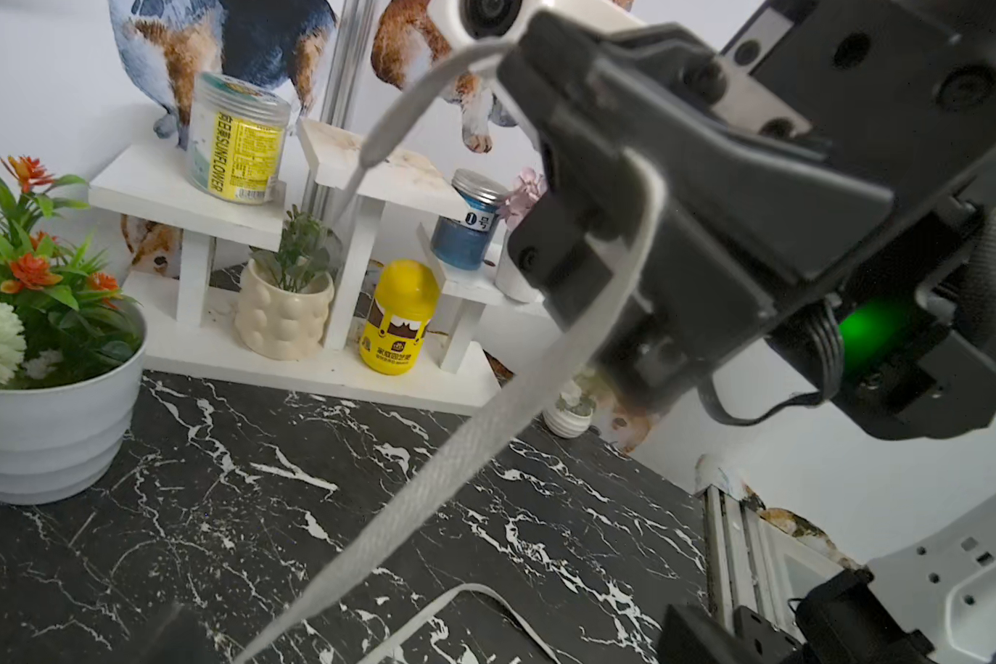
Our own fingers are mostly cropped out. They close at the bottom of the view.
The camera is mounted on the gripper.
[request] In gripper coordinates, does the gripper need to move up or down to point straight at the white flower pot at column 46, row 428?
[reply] Down.
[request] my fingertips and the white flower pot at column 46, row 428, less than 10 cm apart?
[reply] No.
